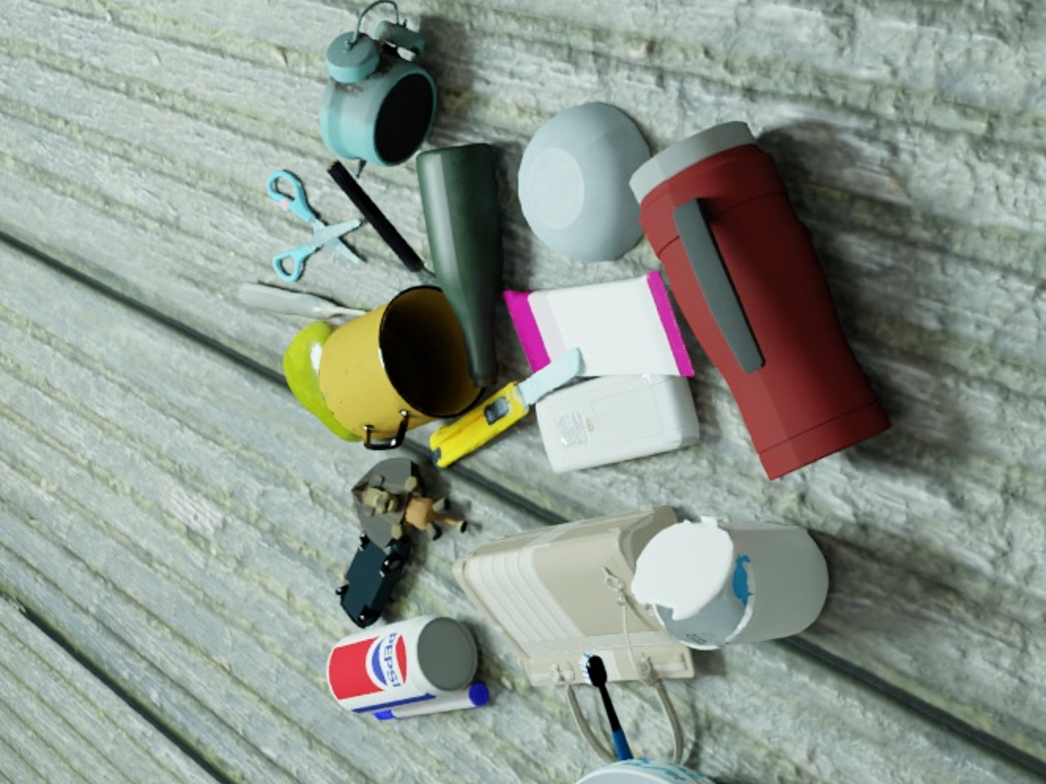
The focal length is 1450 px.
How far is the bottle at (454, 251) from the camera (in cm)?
105.0
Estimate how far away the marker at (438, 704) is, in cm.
123.5
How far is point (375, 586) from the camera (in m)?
1.22
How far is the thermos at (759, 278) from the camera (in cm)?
84.0
